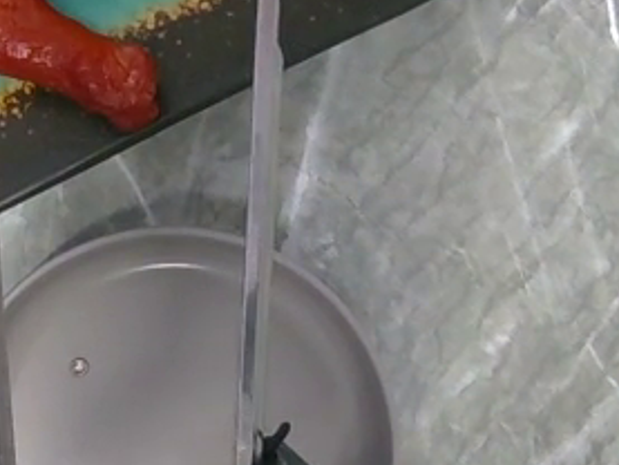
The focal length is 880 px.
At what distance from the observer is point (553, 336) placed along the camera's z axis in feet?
0.85

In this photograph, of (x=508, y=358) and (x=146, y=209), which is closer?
(x=146, y=209)

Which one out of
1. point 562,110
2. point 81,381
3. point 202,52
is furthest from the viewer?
point 562,110

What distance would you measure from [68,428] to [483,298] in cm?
12.0

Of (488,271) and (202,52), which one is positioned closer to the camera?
(202,52)

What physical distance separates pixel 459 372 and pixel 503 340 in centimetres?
1.5

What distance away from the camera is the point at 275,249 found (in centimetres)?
23.5

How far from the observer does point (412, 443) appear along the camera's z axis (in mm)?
257

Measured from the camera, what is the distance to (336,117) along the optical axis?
23.6cm

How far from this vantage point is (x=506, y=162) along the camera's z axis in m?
0.25

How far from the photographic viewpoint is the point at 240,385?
237 mm

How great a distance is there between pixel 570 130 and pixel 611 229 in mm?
30

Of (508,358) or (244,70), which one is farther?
(508,358)

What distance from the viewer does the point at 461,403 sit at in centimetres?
25.8

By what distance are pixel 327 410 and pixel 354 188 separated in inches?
2.42

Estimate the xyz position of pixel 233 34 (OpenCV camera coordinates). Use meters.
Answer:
(-0.018, -0.045, 0.208)

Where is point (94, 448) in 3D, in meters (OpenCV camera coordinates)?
(-0.058, 0.059, 0.230)

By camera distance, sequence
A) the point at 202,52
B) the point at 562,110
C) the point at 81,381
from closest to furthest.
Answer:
the point at 202,52 → the point at 81,381 → the point at 562,110

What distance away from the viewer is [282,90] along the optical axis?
0.761ft

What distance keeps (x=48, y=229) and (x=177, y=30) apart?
62mm

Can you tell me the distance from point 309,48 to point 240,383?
0.09 meters

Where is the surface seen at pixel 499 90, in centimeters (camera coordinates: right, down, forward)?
(4.8, -3.6, 24.4)

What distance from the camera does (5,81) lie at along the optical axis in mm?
202
